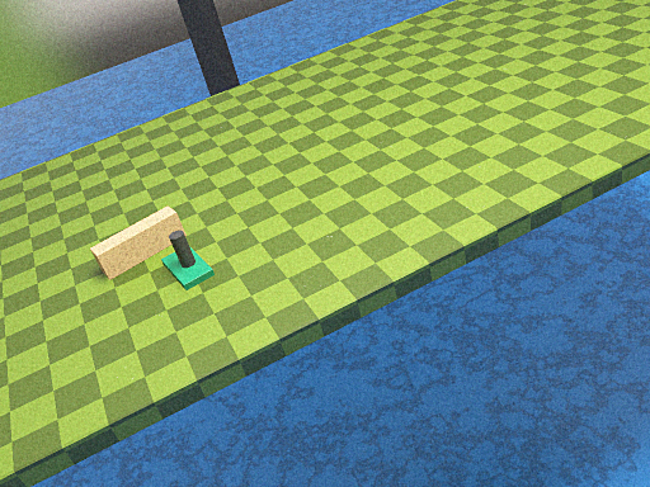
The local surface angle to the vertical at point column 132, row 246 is 0 degrees.
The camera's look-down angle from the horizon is 34 degrees.
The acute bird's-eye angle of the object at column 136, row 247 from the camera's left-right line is 38 degrees.
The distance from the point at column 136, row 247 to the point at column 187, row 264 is 3.5 inches.
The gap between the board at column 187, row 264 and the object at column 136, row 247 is 1.3 inches.
